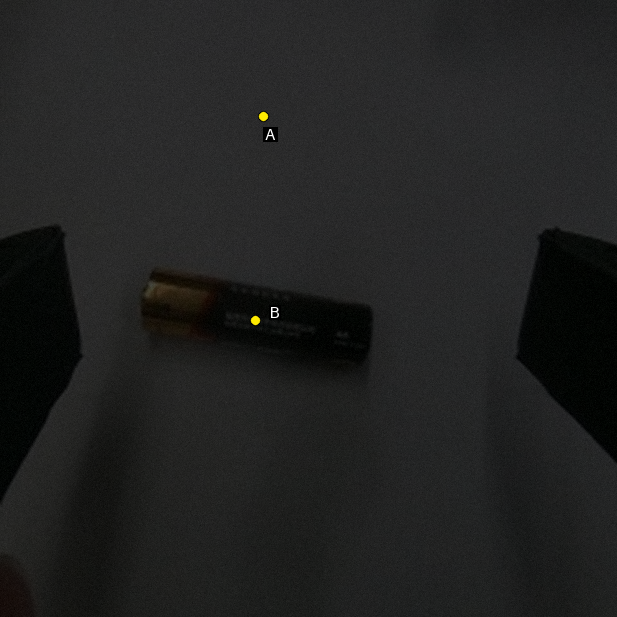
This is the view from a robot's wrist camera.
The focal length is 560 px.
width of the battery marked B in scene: 1.3 cm
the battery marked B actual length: 4.9 cm
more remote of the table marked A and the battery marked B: The table
